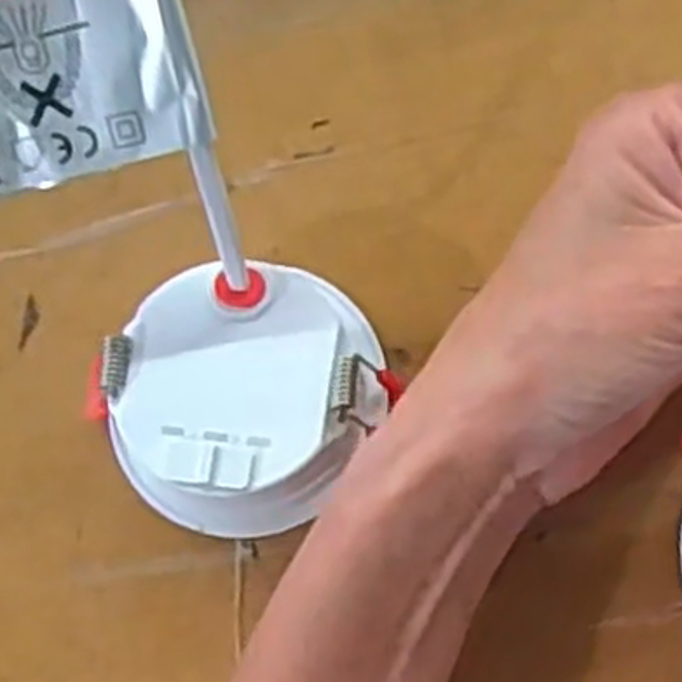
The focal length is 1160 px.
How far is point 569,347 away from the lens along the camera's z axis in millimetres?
238

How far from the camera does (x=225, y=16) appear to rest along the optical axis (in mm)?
323

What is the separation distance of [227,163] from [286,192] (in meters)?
0.02

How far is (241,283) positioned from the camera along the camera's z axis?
287mm

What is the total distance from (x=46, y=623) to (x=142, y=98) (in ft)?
0.49

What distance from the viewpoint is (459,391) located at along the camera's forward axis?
24.1 centimetres

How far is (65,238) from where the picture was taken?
1.070ft

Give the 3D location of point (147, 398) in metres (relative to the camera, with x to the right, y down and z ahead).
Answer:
(-0.047, 0.014, 0.288)

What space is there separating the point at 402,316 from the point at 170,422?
6.8cm

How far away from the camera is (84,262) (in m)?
0.33

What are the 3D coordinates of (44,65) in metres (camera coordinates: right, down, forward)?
(-0.064, -0.059, 0.258)

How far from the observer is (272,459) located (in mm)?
279

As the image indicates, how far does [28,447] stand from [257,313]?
0.09 meters

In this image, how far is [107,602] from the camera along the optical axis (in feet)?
1.05

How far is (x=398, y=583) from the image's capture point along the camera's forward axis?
9.98 inches

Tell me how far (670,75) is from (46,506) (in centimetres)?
20.5

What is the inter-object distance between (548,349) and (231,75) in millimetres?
133

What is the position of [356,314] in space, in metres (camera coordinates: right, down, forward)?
(0.004, -0.007, 0.304)
